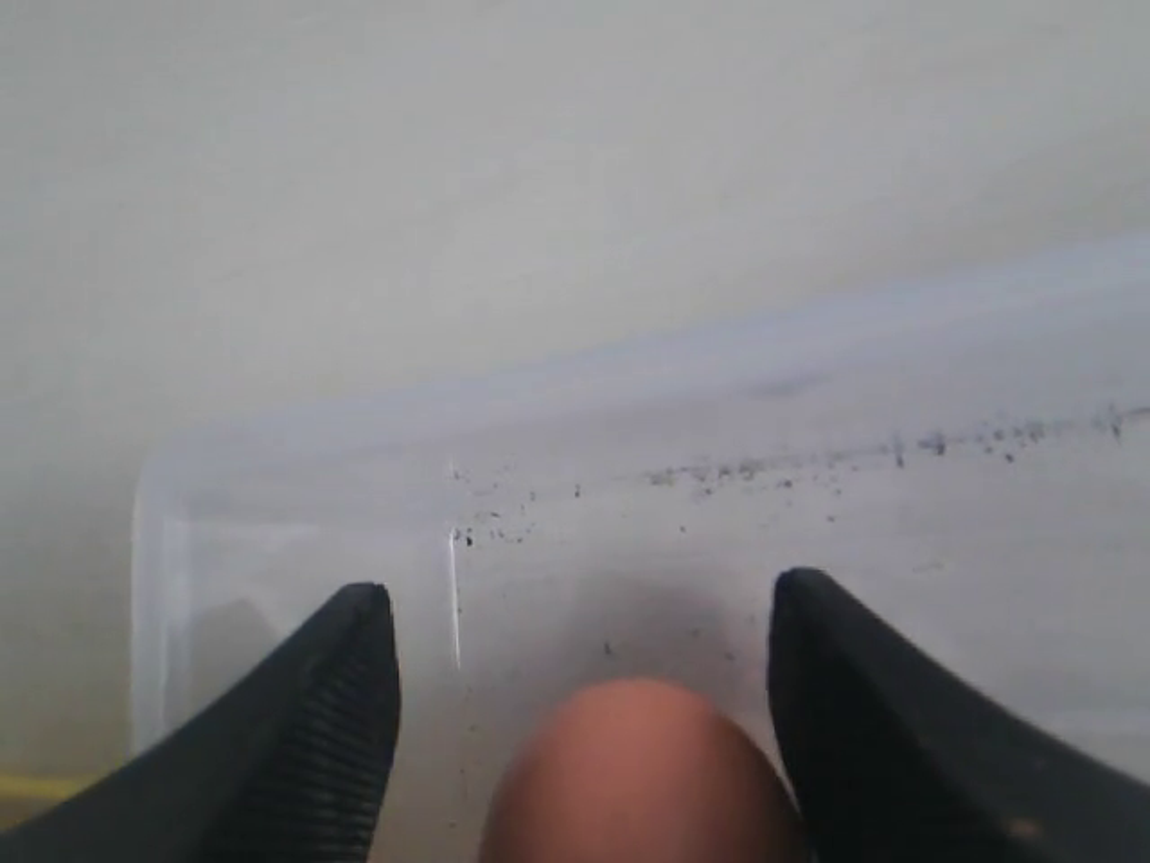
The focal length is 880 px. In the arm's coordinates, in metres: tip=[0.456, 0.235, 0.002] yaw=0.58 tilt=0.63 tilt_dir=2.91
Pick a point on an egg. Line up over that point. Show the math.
Egg: at (638, 775)
Going straight down, the gripper lands at: (650, 619)
Error right in the image ≈ 0.015 m
Error up in the image ≈ -0.008 m
Image right, in the arm's axes = (cos(yaw), sin(yaw)) = (cos(0.58), sin(0.58)) = (0.836, 0.548)
Image up, in the arm's axes = (-sin(yaw), cos(yaw)) = (-0.548, 0.836)
Move = error right × image right + error up × image up = 0.015 × (0.836, 0.548) + (-0.008) × (-0.548, 0.836) = (0.017, 0.002) m
Target = tip + move = (0.456, 0.235) + (0.017, 0.002) = (0.473, 0.237) m
Length of the move = √(0.017² + 0.002²) = 0.017 m
Lined up before moving (within 0.02 m)? 0.017 < 0.02, so yes
